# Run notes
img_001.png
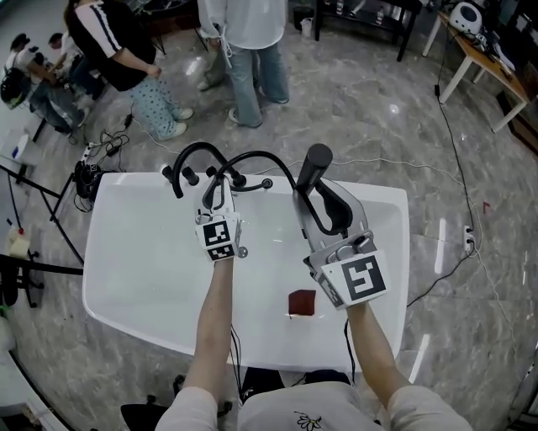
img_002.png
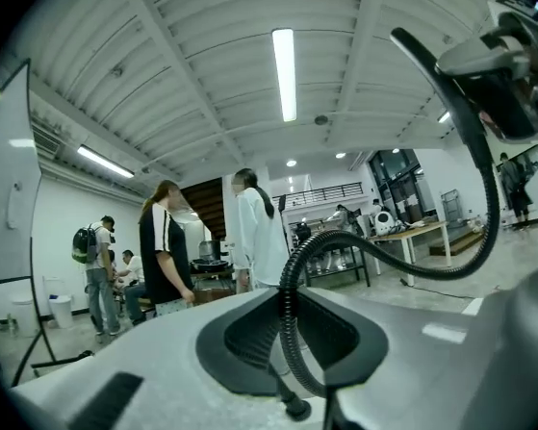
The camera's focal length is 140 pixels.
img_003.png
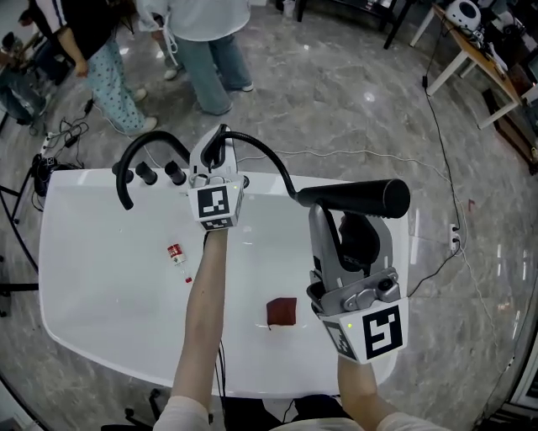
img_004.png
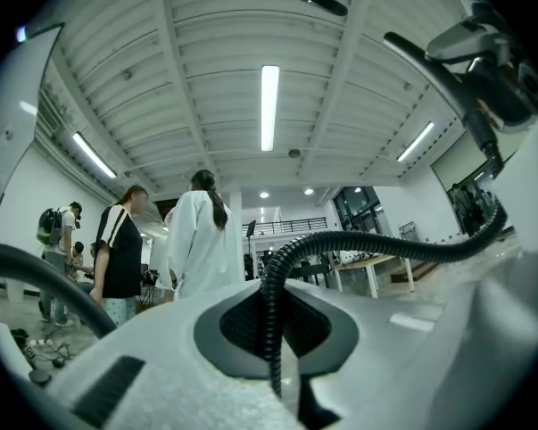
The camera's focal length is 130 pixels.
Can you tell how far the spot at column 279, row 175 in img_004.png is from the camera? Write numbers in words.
Three hundred centimetres
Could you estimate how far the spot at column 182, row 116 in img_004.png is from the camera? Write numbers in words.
One hundred fifty centimetres
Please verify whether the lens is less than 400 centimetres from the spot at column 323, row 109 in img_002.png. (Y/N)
Y
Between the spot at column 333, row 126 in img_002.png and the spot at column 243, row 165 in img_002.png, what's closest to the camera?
The spot at column 333, row 126 in img_002.png
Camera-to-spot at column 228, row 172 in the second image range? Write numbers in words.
Three hundred six centimetres
